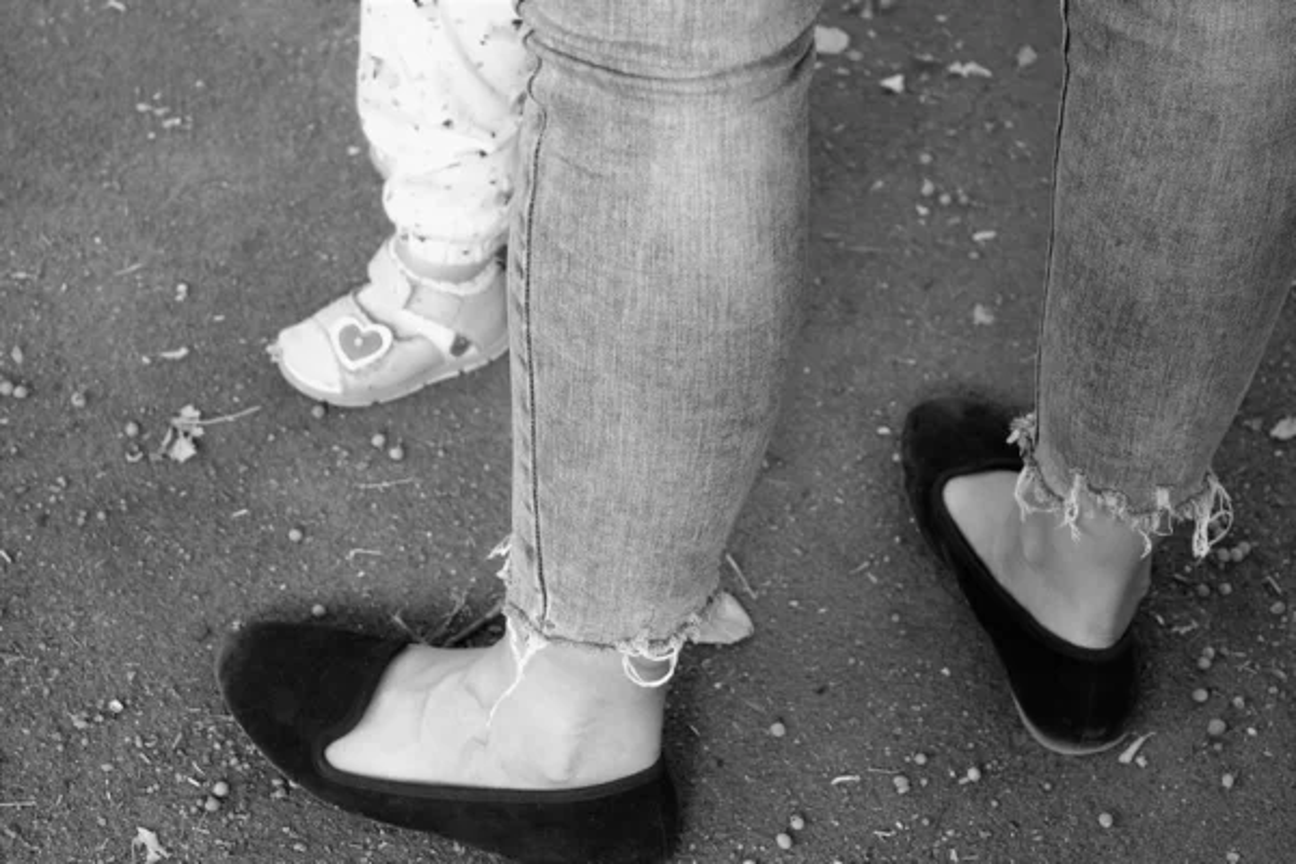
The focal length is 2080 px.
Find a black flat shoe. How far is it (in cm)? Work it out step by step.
Position in the image: (1024, 649)
Endpoints: (921, 407), (1094, 752)
Size in pixels = √((1094 - 921)² + (752 - 407)²) = 386 px
Physical size ≈ 21.0 cm
Depth = focal length × physical size / size in pixels = 2080 × 21.0 / 386 = 113.2 cm
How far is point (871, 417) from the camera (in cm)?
130.5
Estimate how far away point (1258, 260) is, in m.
0.90
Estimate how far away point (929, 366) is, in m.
1.33
